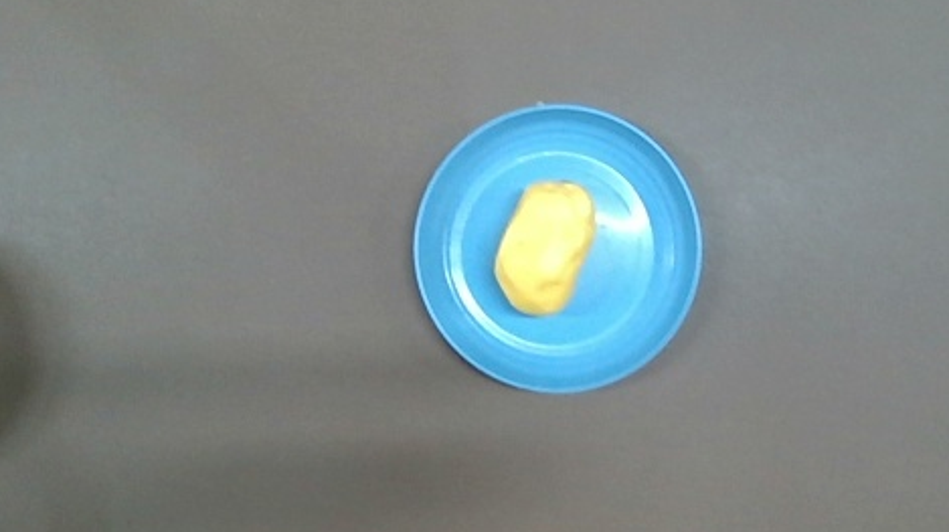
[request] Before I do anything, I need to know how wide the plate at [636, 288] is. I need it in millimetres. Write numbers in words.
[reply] One hundred ninety-six millimetres.
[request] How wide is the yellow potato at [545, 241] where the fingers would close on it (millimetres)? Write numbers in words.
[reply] Fifty-five millimetres.
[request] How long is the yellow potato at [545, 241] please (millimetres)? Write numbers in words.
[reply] Eighty-nine millimetres.
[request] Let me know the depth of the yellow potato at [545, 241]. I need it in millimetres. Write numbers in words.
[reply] Five hundred five millimetres.
